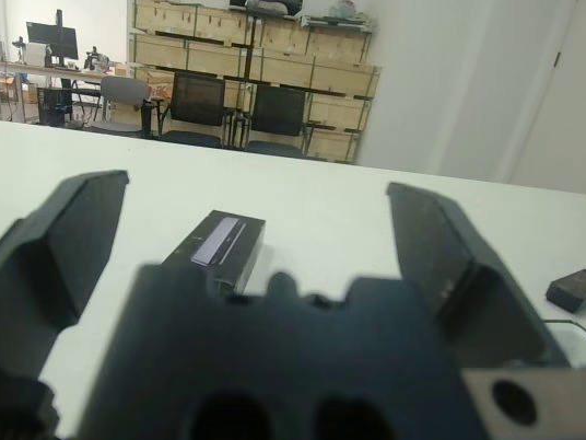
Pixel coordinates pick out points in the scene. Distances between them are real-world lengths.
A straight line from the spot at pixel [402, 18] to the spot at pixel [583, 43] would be 1.14 m long.
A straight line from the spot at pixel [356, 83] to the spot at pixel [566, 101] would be 1.38 m long.
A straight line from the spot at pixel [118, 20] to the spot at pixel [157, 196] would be 3.66 m long.
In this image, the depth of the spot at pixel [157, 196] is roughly 0.37 m.
